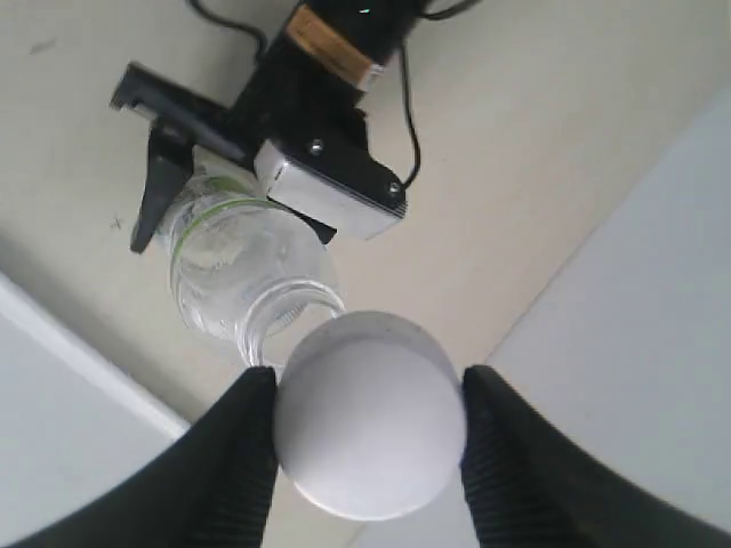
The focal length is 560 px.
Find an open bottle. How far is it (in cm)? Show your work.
Position in the image: (247, 267)
Edges: (189, 325), (288, 209)
Size in pixels = sqrt((288 - 189)^2 + (325 - 209)^2) = 153 px
Physical size: about 6.5 cm
Distance from the camera = focal length * physical size / size in pixels = 560 * 6.5 / 153 = 23.8 cm
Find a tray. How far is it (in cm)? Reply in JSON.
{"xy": [639, 343], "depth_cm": 51.1}
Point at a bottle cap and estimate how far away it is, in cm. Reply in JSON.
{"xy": [368, 414], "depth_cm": 9.8}
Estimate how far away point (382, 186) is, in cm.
26.3
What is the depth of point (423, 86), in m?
0.46
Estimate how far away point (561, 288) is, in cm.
61.4
